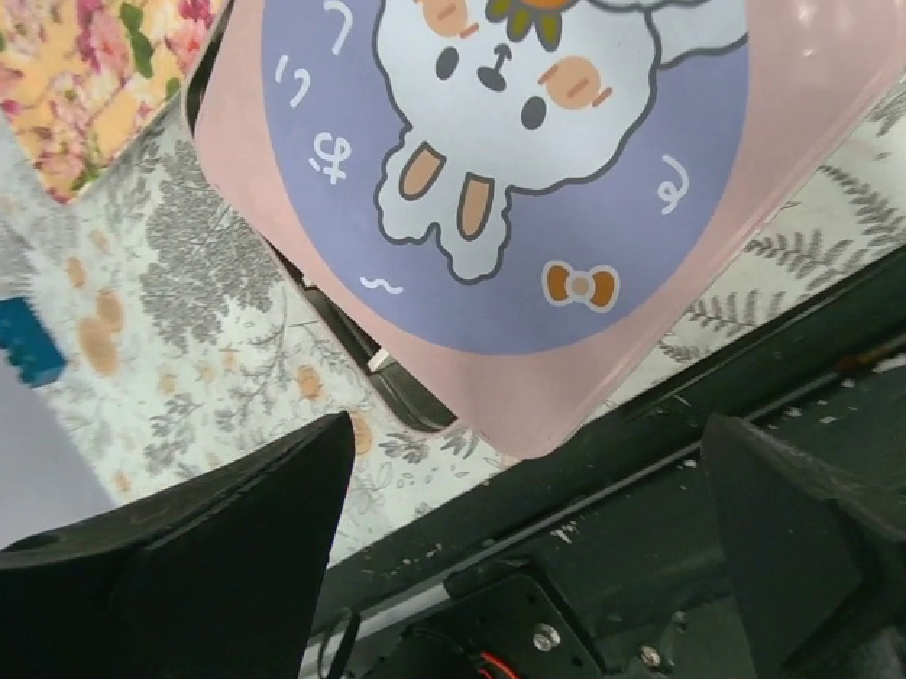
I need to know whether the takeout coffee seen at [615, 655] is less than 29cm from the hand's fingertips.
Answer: No takeout coffee in view, so I can't say.
